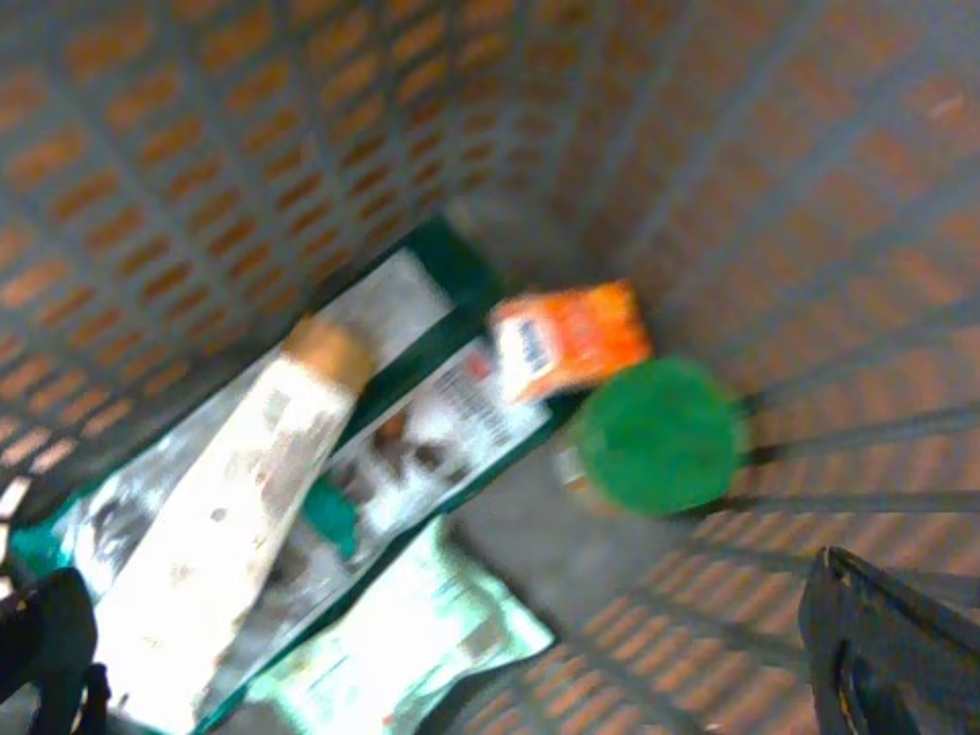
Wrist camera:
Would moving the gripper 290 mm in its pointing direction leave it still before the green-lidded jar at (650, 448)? No
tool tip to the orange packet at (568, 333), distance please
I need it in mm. 263 mm
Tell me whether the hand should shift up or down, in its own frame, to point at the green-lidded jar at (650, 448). Down
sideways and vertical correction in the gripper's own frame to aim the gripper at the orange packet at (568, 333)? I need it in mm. Right 70 mm; down 62 mm
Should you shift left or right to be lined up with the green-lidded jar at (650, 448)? Right
